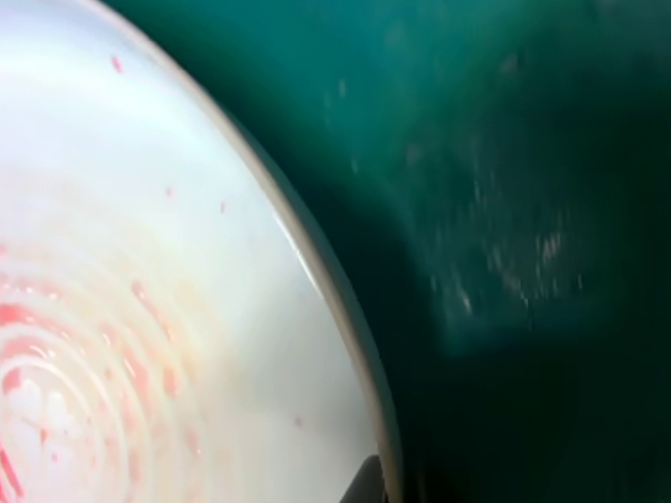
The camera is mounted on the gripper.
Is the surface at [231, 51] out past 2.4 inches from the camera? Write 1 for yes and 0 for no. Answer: 1
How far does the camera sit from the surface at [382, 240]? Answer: I'd estimate 9.6 centimeters.
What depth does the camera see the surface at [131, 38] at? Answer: Looks like 10.7 centimeters.
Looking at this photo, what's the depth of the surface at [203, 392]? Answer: I'd estimate 11.3 centimeters.
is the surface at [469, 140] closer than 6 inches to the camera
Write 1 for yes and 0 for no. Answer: 1
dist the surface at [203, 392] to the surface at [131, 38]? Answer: About 6.5 centimeters.
